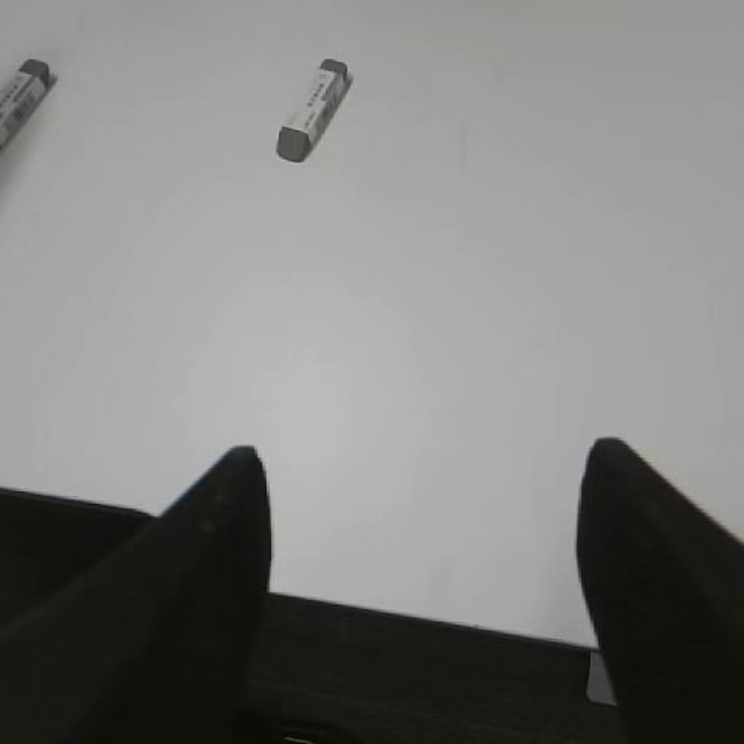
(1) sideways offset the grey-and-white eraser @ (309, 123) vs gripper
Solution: Left 2 in.
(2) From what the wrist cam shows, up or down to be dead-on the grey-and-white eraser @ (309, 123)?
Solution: Up.
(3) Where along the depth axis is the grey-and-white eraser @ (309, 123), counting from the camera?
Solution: About 16 in.
